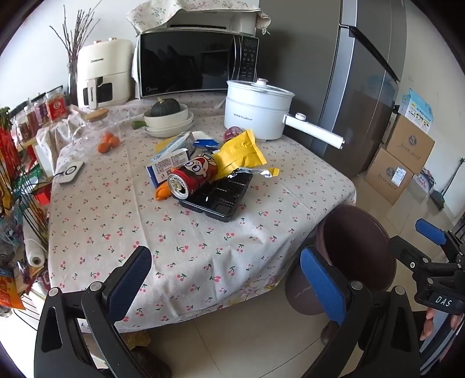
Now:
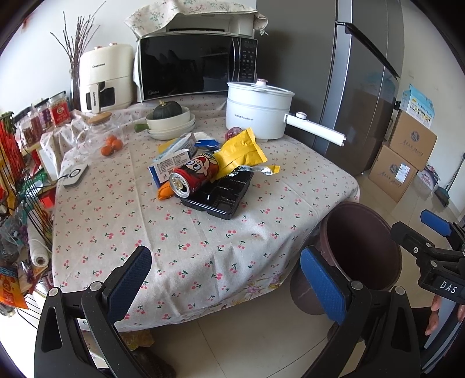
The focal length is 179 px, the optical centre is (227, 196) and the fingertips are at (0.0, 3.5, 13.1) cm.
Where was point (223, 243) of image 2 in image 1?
[221, 246]
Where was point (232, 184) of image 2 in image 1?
[231, 186]
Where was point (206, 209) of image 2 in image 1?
[204, 211]
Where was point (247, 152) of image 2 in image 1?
[246, 153]
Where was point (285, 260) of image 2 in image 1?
[282, 262]
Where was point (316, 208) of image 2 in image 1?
[313, 211]
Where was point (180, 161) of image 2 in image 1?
[178, 161]
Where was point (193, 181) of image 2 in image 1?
[191, 183]
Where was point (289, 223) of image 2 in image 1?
[286, 226]
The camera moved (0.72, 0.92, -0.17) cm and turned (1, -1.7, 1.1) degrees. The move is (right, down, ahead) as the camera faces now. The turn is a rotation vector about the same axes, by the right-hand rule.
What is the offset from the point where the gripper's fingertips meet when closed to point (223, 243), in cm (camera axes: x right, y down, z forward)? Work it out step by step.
In image 1: (221, 246)
Lens distortion: small
With the camera's turn undone = (221, 246) rotated by (-1, 1.7, -1.1) degrees = (227, 249)
Shift in y = 249 - 243 = 6 px, too small to triangulate
Estimated depth ≈ 27.0 cm
Right of the camera ≈ -0.6 cm
Down from the camera ≈ 7.3 cm
From the fingertips = (right, down, depth) - fingertips = (-0.6, 7.3, 27.0) - (0.0, 3.5, 13.1) = (-0.6, 3.8, 13.9) cm
Would the fingertips close on that exact spot? no
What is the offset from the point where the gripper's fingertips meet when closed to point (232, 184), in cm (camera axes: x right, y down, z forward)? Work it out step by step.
In image 1: (231, 186)
Lens distortion: small
With the camera's turn undone = (231, 186) rotated by (-1, 1.7, -1.1) degrees = (236, 189)
Shift in y = 189 - 184 = 5 px, too small to triangulate
Estimated depth ≈ 32.2 cm
Right of the camera = (x - centre x) × depth / focal length = (232 - 227) × 32.2 / 179 = 0.9 cm
Down from the camera = (y - centre y) × depth / focal length = (184 - 196) × 32.2 / 179 = -2.2 cm
From the fingertips = (right, down, depth) - fingertips = (0.9, -2.2, 32.2) - (0.0, 3.5, 13.1) = (0.9, -5.7, 19.1) cm
Would the fingertips close on that exact spot? no
